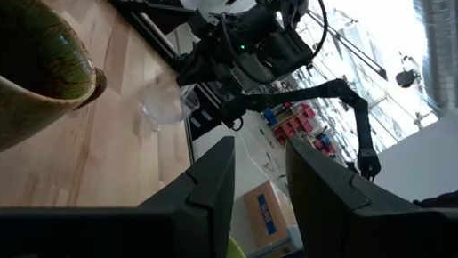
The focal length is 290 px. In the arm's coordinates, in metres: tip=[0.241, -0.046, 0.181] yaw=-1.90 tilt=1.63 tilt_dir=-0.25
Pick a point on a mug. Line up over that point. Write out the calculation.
Mug: at (26, 77)
Going straight down, the gripper lands: below the picture
Gap right in the picture ≈ -0.106 m
Gap up in the picture ≈ 0.119 m
Picture right, in the arm's axes = (cos(yaw), sin(yaw)) = (cos(-1.90), sin(-1.90)) = (-0.323, -0.946)
Picture up, in the arm's axes = (-sin(yaw), cos(yaw)) = (0.946, -0.323)
Move = gap right × picture right + gap up × picture up = -0.106 × (-0.323, -0.946) + 0.119 × (0.946, -0.323) = (0.147, 0.062) m
New position = tip + move = (0.241, -0.046) + (0.147, 0.062) = (0.388, 0.016) m
Length of the move = √(0.147² + 0.062²) = 0.160 m
Lined up before the move (within 0.02 m)? 0.160 ≥ 0.02, so no
